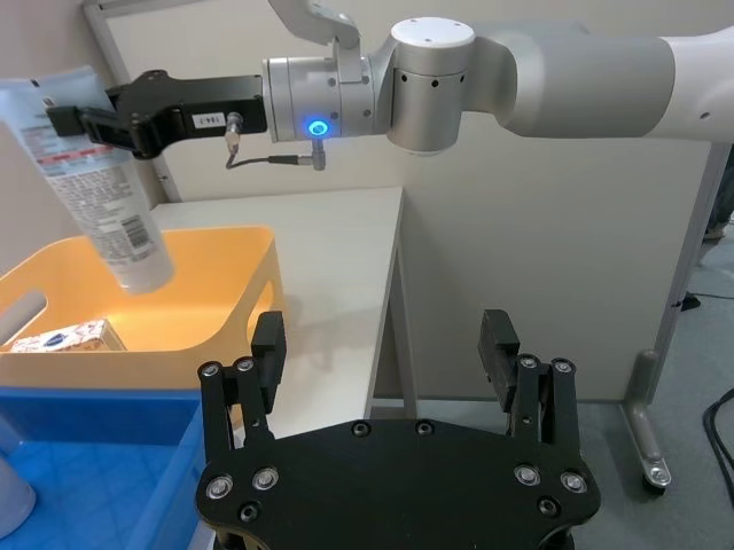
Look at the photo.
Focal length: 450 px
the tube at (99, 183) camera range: 33cm.
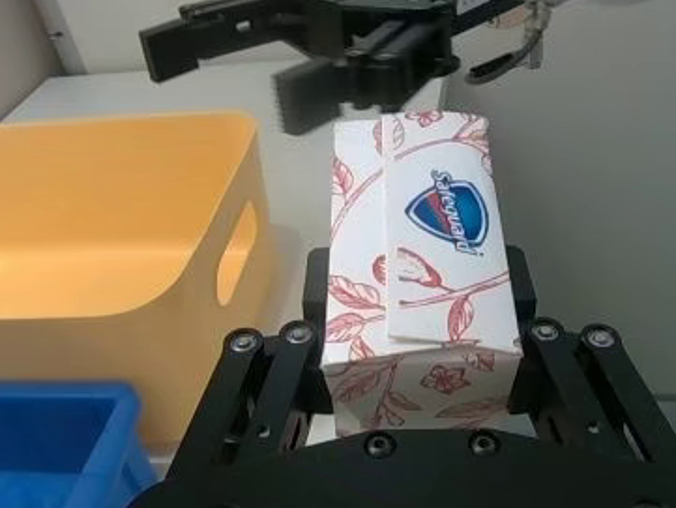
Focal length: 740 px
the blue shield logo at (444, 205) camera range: 16cm.
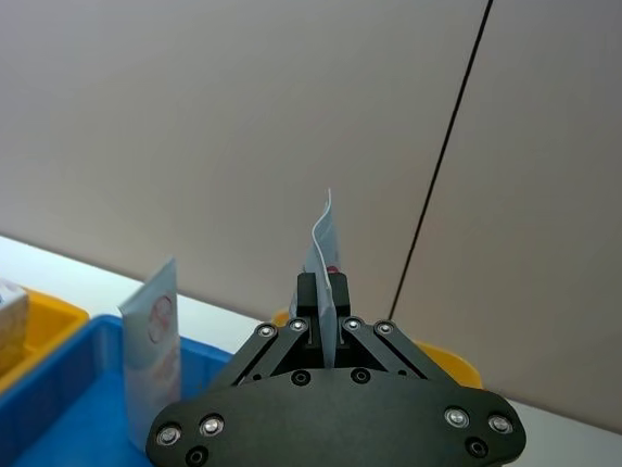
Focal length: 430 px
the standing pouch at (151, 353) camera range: 31cm.
